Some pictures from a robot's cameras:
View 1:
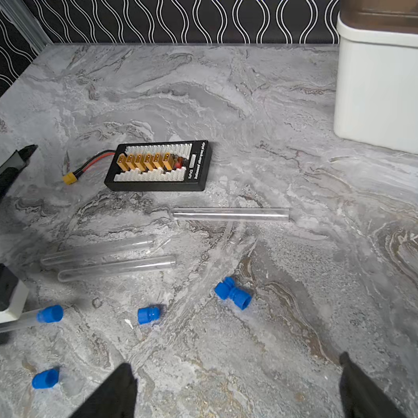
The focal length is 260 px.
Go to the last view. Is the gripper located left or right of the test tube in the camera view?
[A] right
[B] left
[A]

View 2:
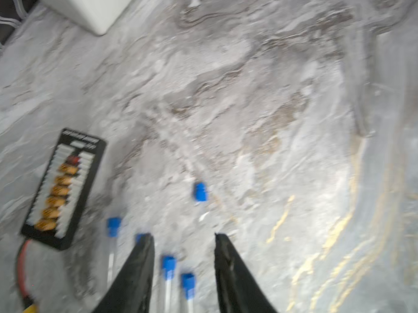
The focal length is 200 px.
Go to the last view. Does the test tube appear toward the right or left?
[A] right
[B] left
[B]

